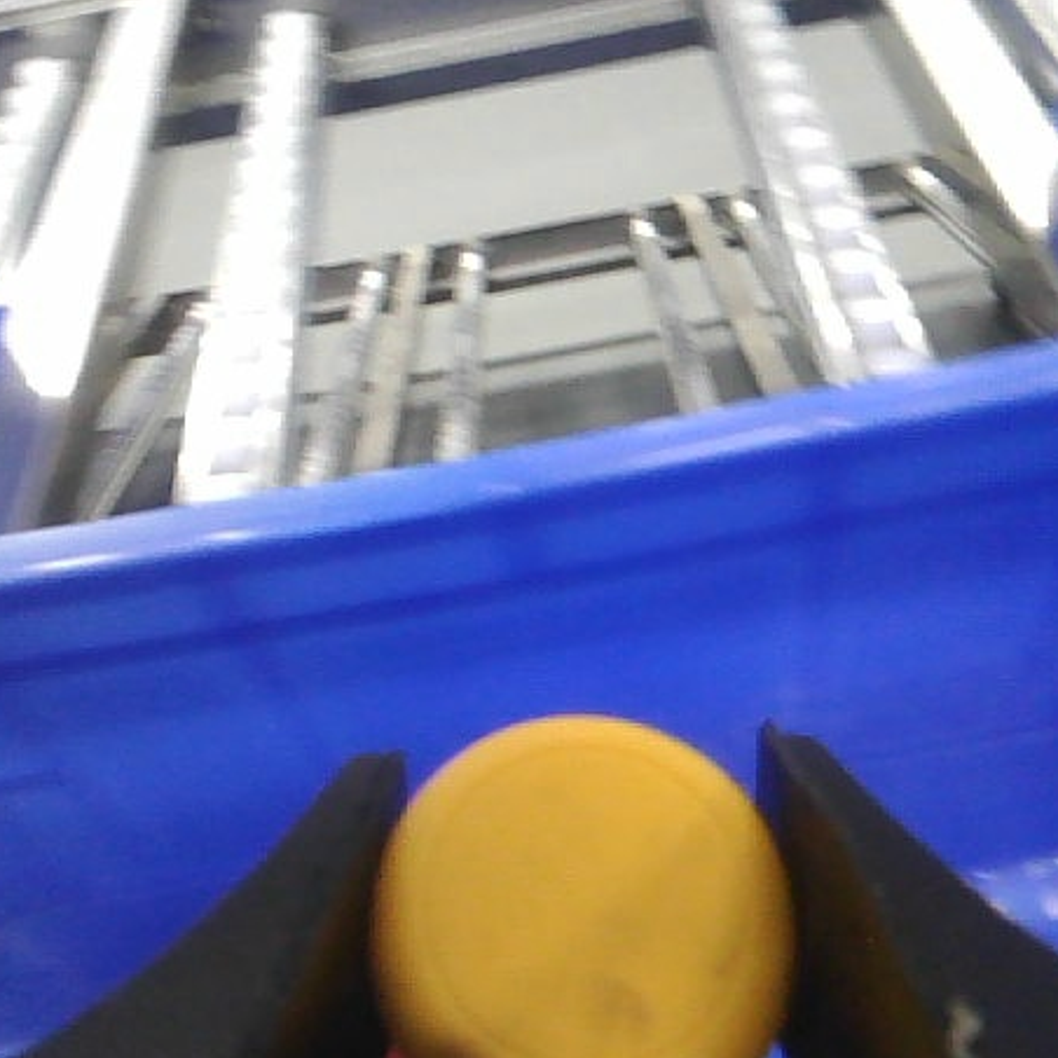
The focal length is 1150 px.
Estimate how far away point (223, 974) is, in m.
0.075
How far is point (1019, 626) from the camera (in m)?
0.314
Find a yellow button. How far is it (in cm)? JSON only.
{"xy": [584, 935], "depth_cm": 9.5}
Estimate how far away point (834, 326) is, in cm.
51.3
